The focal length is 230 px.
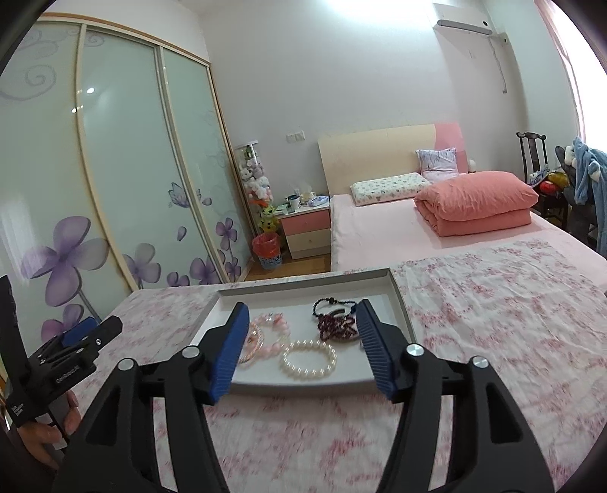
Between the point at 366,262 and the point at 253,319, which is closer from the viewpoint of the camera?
the point at 253,319

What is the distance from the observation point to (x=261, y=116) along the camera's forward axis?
2.05 m

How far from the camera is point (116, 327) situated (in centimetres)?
16.0

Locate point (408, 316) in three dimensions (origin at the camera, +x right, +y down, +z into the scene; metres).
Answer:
(0.130, 0.087, 0.260)

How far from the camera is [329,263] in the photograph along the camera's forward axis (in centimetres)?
201.4

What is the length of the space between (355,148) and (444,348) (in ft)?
6.87

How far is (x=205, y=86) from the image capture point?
1.78 meters

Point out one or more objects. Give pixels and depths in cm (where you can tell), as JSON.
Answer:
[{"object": "white pearl bracelet", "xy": [308, 358]}, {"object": "pink floral cloth", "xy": [493, 322], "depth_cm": 22.8}, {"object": "shallow white tray", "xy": [400, 303], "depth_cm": 30.0}]

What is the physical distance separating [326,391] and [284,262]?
2.04 meters

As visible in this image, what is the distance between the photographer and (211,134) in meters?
1.89

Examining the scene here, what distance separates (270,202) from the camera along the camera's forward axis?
7.382 feet

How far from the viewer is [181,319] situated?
428 millimetres

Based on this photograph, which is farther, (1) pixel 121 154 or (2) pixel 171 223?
(2) pixel 171 223

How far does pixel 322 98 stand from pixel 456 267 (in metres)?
2.12

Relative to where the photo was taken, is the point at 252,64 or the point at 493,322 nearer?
the point at 493,322

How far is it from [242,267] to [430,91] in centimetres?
257.9

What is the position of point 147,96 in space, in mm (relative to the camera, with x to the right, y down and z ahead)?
(-1054, -1015, 1070)

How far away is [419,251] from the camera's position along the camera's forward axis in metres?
1.02
